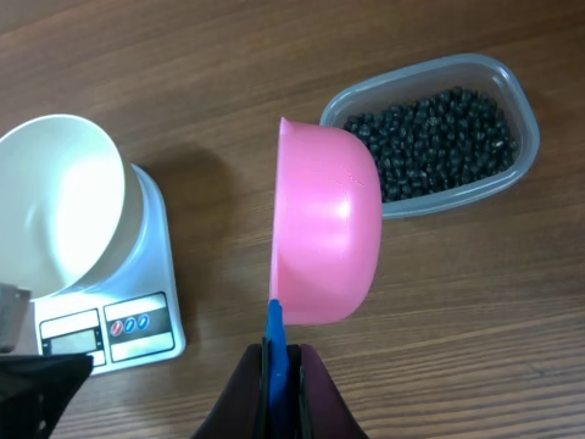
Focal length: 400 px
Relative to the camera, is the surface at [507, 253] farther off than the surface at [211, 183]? No
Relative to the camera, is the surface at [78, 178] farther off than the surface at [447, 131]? Yes
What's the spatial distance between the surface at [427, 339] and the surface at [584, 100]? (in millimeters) 266 millimetres
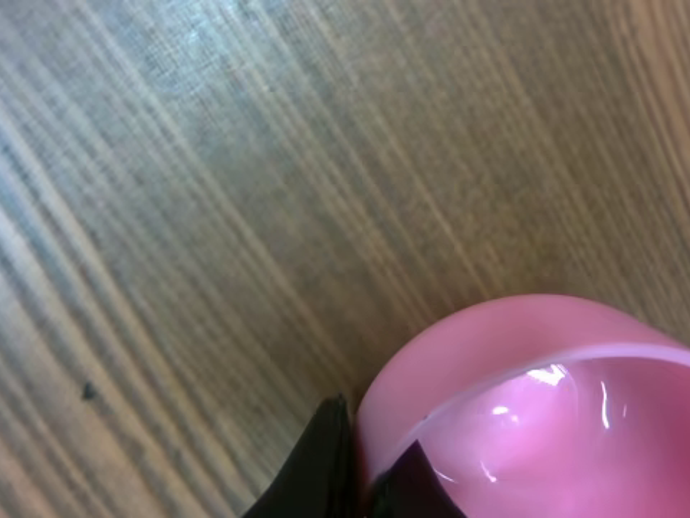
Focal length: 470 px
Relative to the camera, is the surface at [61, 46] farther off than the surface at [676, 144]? No
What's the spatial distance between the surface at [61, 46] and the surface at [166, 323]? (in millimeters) 57 millimetres
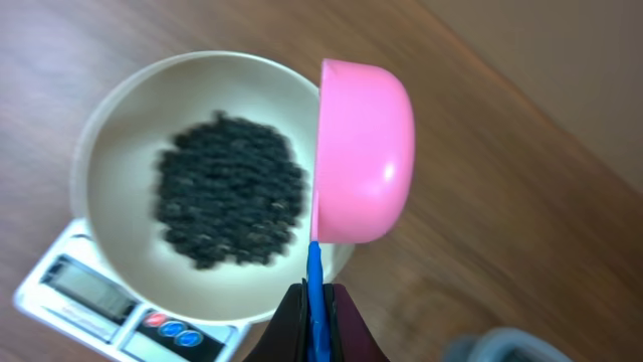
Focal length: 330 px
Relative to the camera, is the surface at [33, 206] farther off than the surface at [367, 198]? Yes
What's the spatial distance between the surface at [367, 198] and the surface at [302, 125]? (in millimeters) 163 millimetres
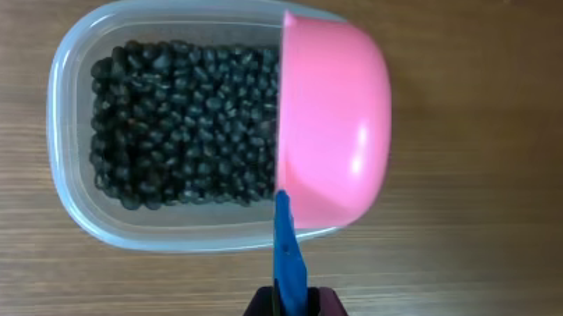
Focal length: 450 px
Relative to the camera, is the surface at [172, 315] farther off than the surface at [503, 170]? No
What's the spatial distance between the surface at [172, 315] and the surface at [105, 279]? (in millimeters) 47 millimetres
